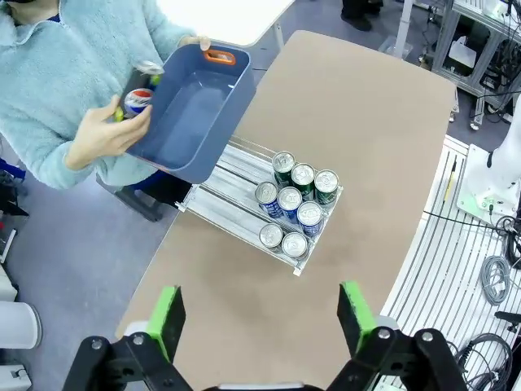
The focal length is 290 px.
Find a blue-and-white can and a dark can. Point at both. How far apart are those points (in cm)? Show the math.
Blue-and-white can: at (310, 215), depth ≈ 58.7 cm
Dark can: at (303, 173), depth ≈ 61.9 cm
Offset in the image plane ≈ 8.9 cm
Depth offset = 61.9 - 58.7 = 3.2 cm
Distance = √(offset in the image plane² + depth offset²) = √(8.9² + 3.2²) = 9.5 cm
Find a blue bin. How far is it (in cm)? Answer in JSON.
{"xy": [205, 91], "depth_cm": 63.3}
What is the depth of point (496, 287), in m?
0.667
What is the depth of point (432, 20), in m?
1.920
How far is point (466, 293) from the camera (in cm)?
69.9
